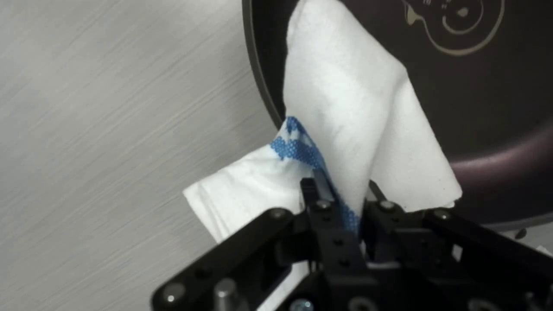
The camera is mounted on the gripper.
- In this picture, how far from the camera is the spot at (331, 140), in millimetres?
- 155 mm
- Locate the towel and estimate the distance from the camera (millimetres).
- (341, 81), 154 mm
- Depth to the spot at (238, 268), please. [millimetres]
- 95 mm
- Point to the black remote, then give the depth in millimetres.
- Black remote not visible
